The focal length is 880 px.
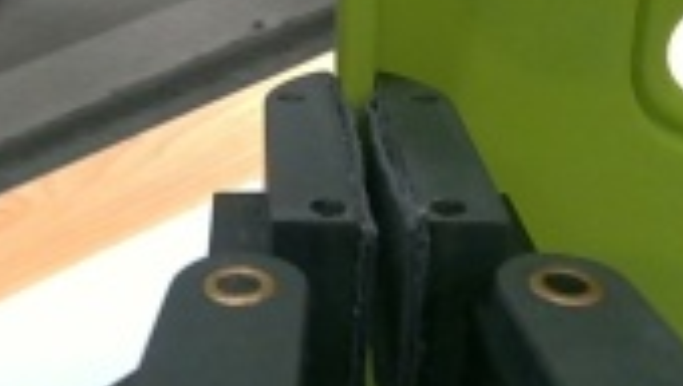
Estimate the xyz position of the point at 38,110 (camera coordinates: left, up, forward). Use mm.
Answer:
(552, 149, 1531)

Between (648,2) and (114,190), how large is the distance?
0.408 m

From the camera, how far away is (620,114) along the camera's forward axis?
0.108 metres

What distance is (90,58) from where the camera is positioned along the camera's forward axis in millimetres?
1636

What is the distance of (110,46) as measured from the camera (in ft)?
5.451

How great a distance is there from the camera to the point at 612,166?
11.1cm

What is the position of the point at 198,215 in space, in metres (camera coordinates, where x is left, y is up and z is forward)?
(0.071, -0.010, 0.430)

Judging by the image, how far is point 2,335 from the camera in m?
0.384

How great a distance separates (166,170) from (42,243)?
0.259 ft

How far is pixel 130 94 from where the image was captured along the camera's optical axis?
1550mm

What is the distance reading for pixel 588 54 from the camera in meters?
0.104

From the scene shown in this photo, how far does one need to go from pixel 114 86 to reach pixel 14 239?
116.5 cm

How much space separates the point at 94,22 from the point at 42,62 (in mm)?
156

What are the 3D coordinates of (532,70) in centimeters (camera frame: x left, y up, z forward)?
(-2.2, 1.5, 10.4)

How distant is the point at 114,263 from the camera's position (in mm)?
412

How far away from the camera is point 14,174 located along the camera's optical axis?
1.415m

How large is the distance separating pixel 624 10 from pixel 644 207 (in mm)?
26
